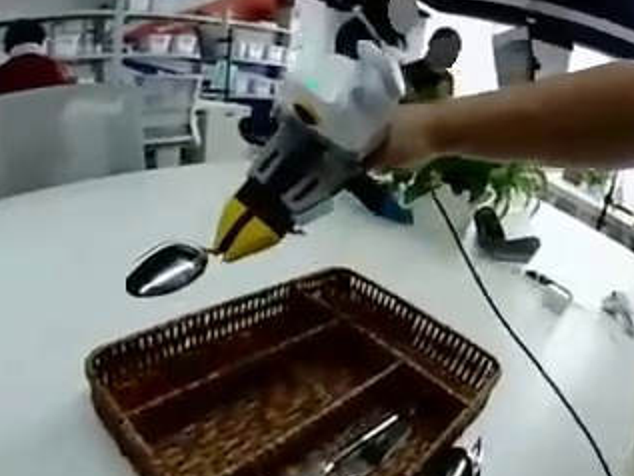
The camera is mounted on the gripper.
Checking the point at column 193, row 399 against the point at column 155, row 155, the farther from the camera turns out to be the point at column 155, row 155.
Of the two, the point at column 223, row 275 and the point at column 35, row 177, the farther is the point at column 35, row 177.
Weighing the point at column 393, row 331 against the point at column 355, row 427 for camera distance, the nearer is the point at column 355, row 427.
The point at column 341, row 329 appears at a camera distance of forty-four centimetres.
Measured point to point, the point at column 355, row 427 and the point at column 155, row 155 are two hundred eighty-eight centimetres apart.
